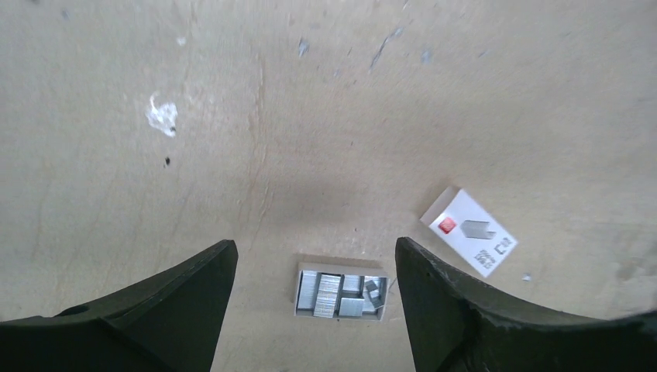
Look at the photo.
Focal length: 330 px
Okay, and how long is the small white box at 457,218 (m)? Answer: 0.055 m
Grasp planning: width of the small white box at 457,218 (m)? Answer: 0.030 m
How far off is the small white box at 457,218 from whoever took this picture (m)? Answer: 0.197 m
